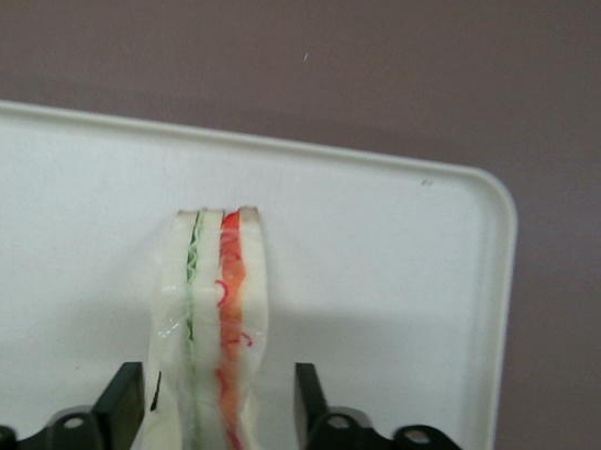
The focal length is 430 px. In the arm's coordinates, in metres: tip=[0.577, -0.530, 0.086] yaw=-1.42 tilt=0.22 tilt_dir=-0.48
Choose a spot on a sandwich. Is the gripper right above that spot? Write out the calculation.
Sandwich: at (216, 327)
Going straight down, the gripper lands at: (220, 381)
Offset right in the image ≈ 0.000 m
Offset up in the image ≈ 0.018 m
Image right, in the arm's axes = (cos(yaw), sin(yaw)) = (cos(-1.42), sin(-1.42)) = (0.150, -0.989)
Image up, in the arm's axes = (-sin(yaw), cos(yaw)) = (0.989, 0.150)
Move = offset right * image right + offset up * image up = 0.000 * (0.150, -0.989) + 0.018 * (0.989, 0.150) = (0.018, 0.003) m
Target = tip + move = (0.577, -0.530) + (0.018, 0.003) = (0.595, -0.527) m
Distance to move = sqrt(0.018^2 + 0.003^2) = 0.018 m
Lined up (within 0.02 m)? 0.018 < 0.02, so yes
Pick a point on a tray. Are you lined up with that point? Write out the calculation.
Tray: at (30, 218)
Going straight down, the gripper lands at: (220, 381)
Offset right in the image ≈ -0.097 m
Offset up in the image ≈ 0.069 m
Image right, in the arm's axes = (cos(yaw), sin(yaw)) = (cos(-1.42), sin(-1.42)) = (0.150, -0.989)
Image up, in the arm's axes = (-sin(yaw), cos(yaw)) = (0.989, 0.150)
Move = offset right * image right + offset up * image up = -0.097 * (0.150, -0.989) + 0.069 * (0.989, 0.150) = (0.054, 0.106) m
Target = tip + move = (0.577, -0.530) + (0.054, 0.106) = (0.631, -0.424) m
Distance to move = sqrt(0.054^2 + 0.106^2) = 0.119 m
Lined up (within 0.02 m)? 0.119 >= 0.02, so no
